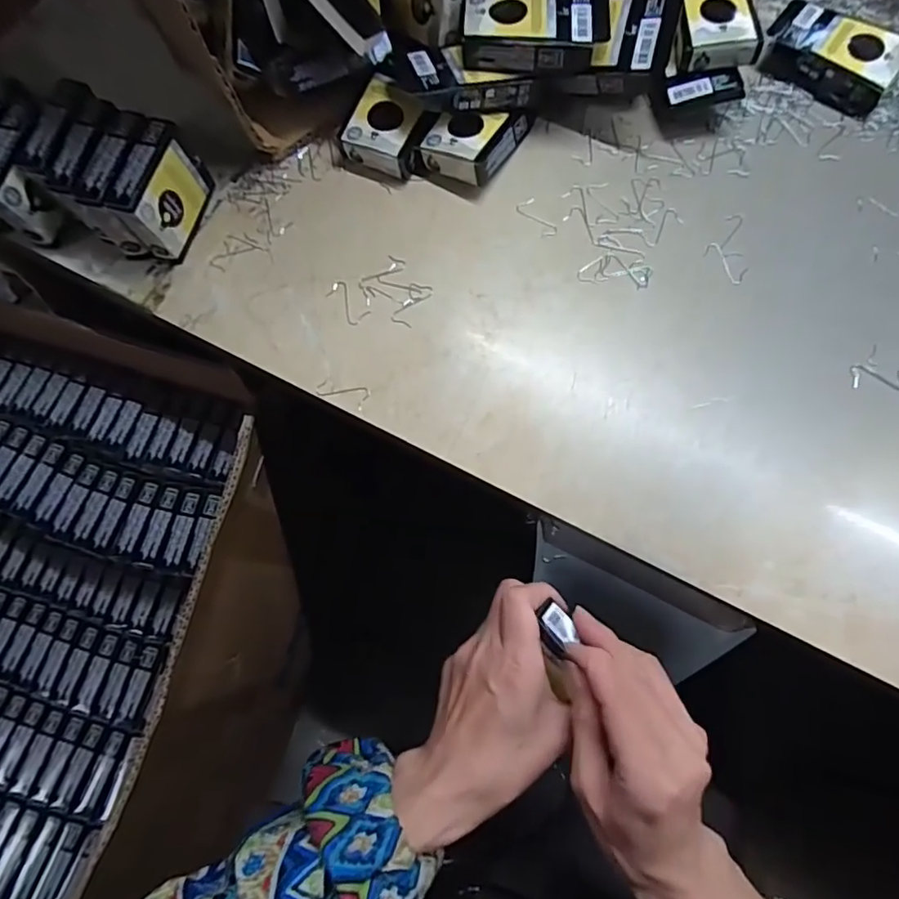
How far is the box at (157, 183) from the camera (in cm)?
38.1
